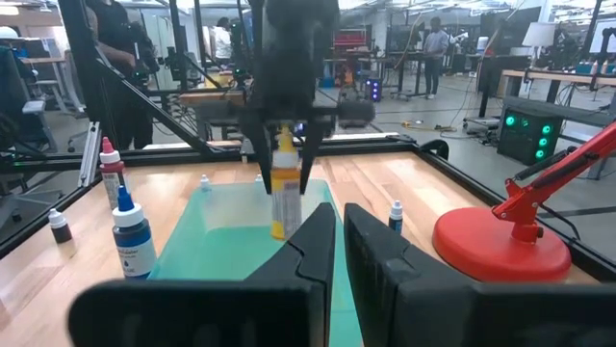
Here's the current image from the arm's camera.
Reading the picture upward from its lower edge, which comes last, the tall blue bottle at column 131, row 229 or the red-capped bottle at column 112, row 164? -> The red-capped bottle
Where should a highlight box go to cover the tall blue bottle at column 131, row 229, left or right? -> Left
Is the strip of image to the left of the tall blue bottle at column 131, row 229 wider than the strip to its right? -> No
